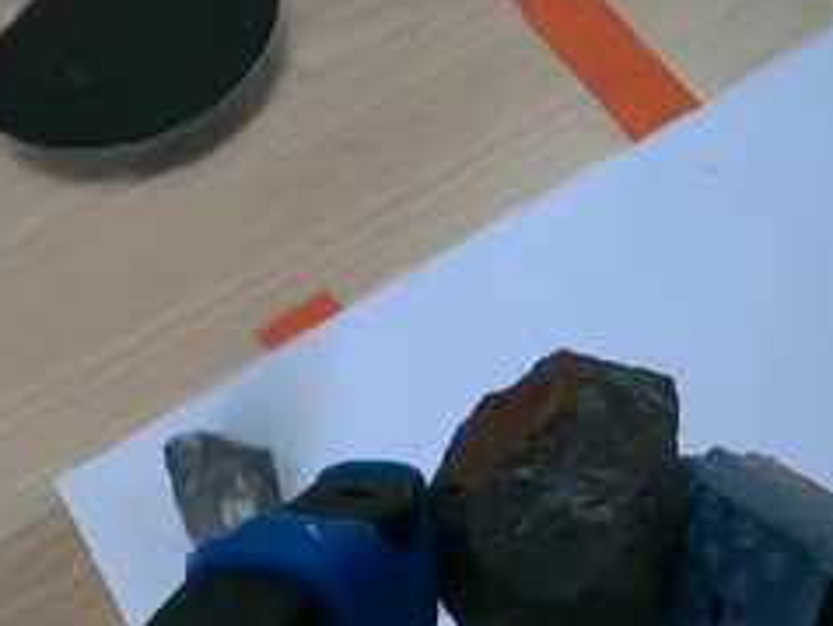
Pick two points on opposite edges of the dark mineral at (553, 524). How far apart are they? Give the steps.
Actual span ≈ 2.3 cm
Opposite edges: (435, 524), (680, 524)
Span in pixels = 680 - 435 = 245 px
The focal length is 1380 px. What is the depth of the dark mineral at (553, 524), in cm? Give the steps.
Depth = focal length · actual span / span in pixels = 1380 · 2.3 / 245 = 13.0 cm
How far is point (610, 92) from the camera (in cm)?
33.8
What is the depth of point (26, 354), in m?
0.332
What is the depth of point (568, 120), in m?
0.337
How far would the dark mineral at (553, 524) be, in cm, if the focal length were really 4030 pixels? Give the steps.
Depth = focal length · actual span / span in pixels = 4030 · 2.3 / 245 = 37.8 cm
